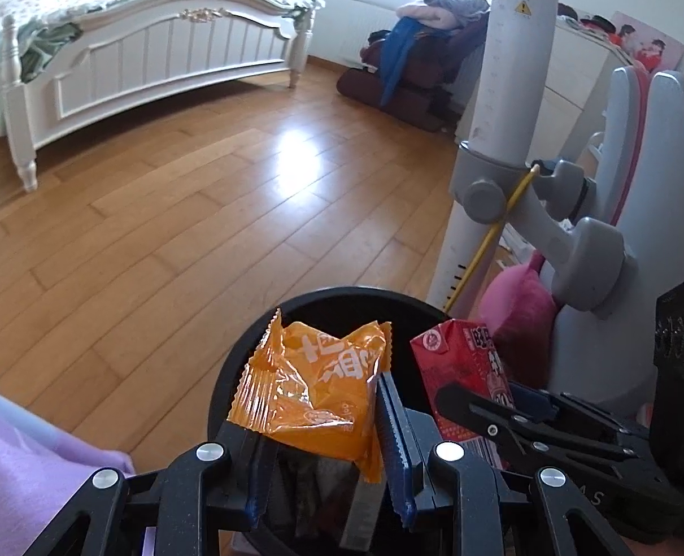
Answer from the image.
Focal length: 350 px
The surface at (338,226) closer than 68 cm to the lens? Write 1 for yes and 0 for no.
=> 0
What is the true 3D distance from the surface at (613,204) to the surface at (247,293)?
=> 791 mm
